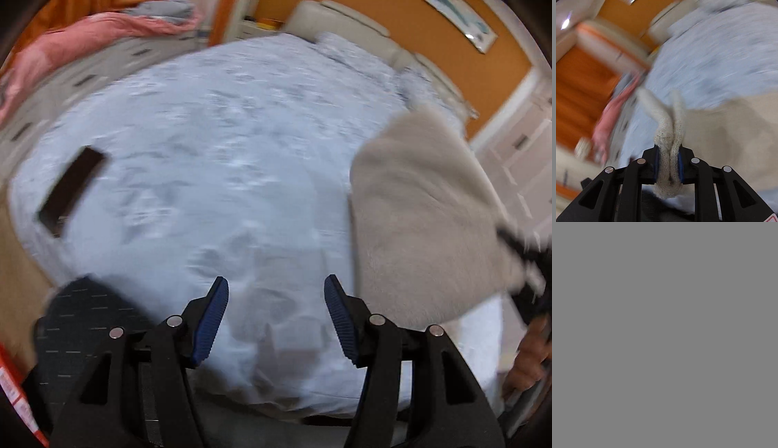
What's the distance from my viewpoint to the spot at (x=192, y=331), in inches? No need to be exact.
About 3 in.
What's the distance from my viewpoint to the spot at (x=195, y=263), in inches? No need to be exact.
About 10 in.
What's the distance from my viewpoint to the spot at (x=390, y=83), in inches? No need to be exact.
About 44 in.
